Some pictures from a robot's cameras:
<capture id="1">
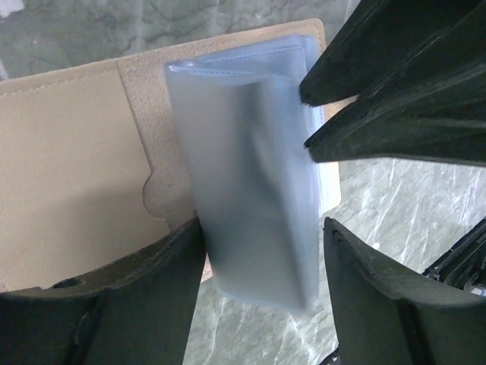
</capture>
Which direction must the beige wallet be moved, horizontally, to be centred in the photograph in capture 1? right
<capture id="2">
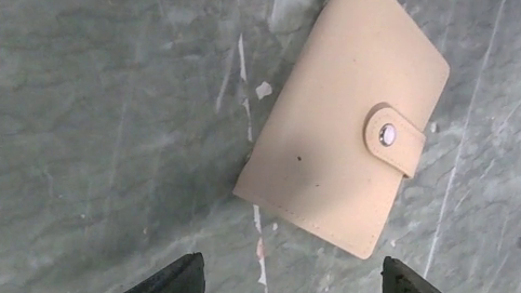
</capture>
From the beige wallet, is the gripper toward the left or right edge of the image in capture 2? left
